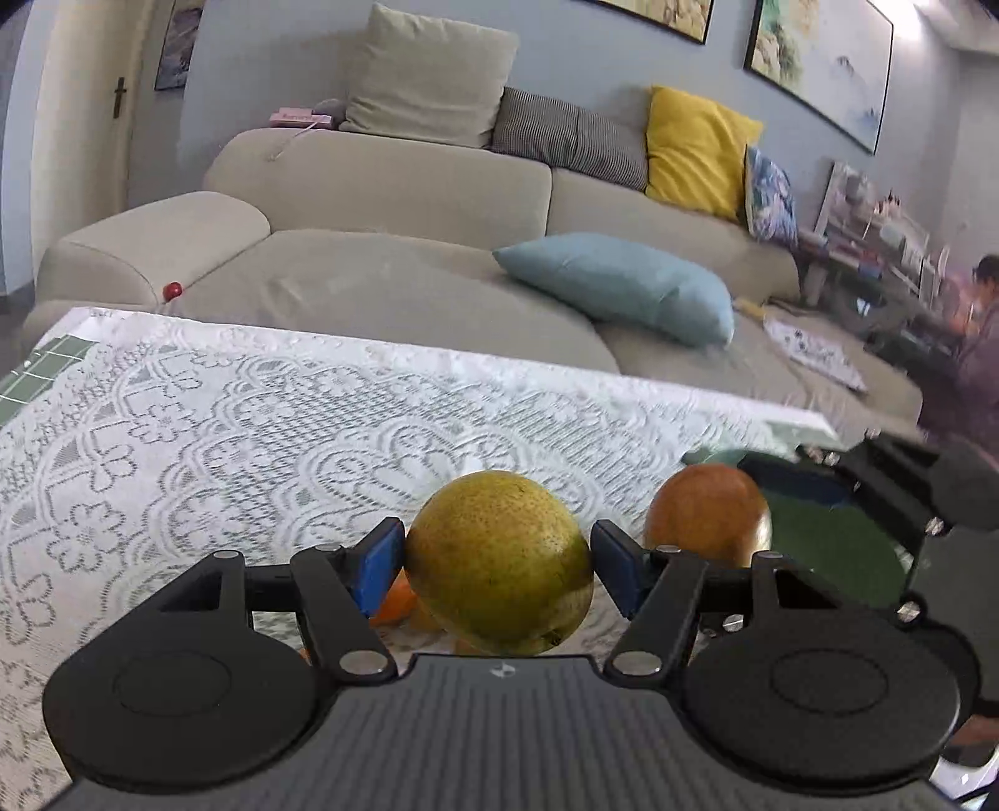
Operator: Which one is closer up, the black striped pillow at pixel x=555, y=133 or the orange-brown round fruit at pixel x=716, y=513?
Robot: Going with the orange-brown round fruit.
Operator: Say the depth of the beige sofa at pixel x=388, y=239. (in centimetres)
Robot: It's 97 centimetres away.
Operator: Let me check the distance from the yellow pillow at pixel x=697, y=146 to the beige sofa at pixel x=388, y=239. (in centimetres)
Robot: Somewhere around 101 centimetres.
